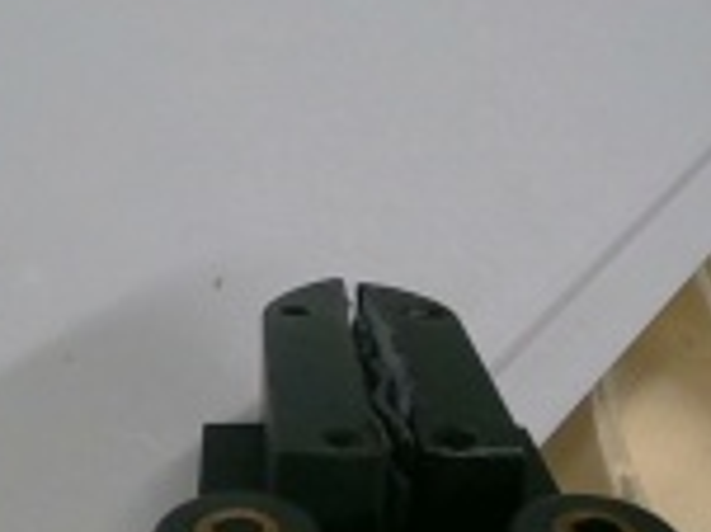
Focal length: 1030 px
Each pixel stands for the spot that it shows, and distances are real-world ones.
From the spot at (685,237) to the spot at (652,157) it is 1.4 centimeters.
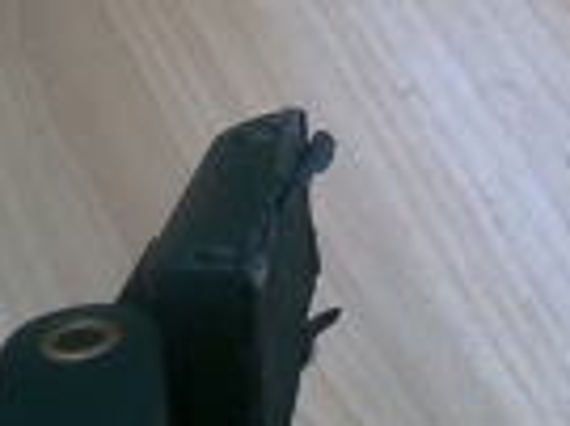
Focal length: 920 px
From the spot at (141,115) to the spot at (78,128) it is 1.5 centimeters.
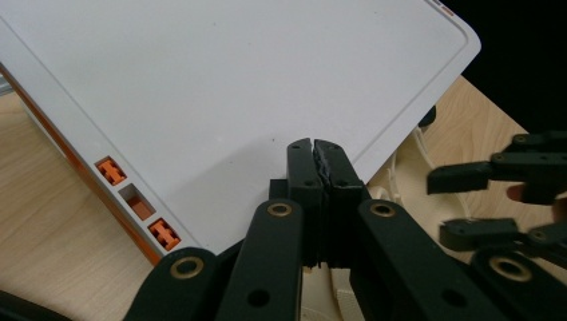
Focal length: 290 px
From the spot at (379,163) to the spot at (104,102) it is 11.0 centimeters.
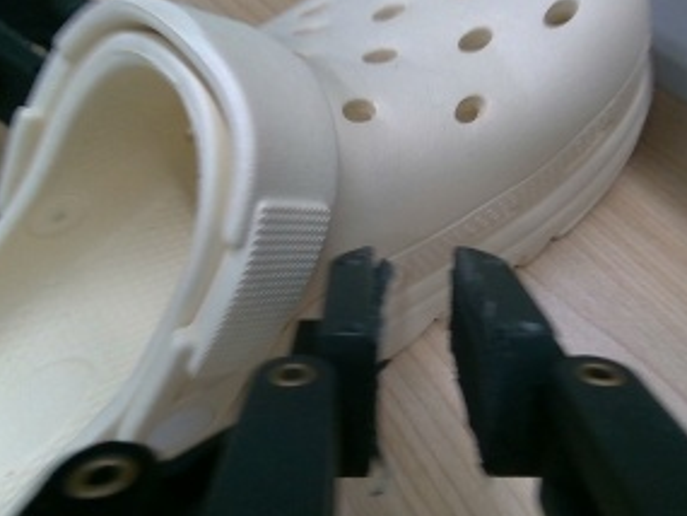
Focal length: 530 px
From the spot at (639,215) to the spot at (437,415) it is 9.1 centimeters.
